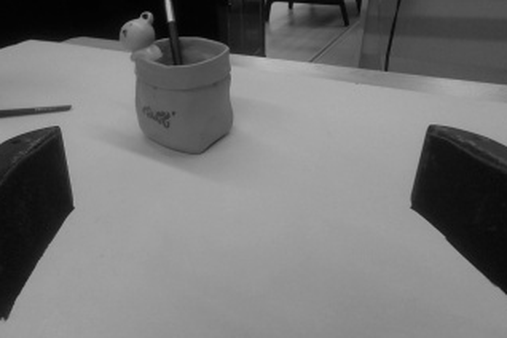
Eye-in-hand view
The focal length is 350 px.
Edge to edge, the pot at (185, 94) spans 7.7 cm.
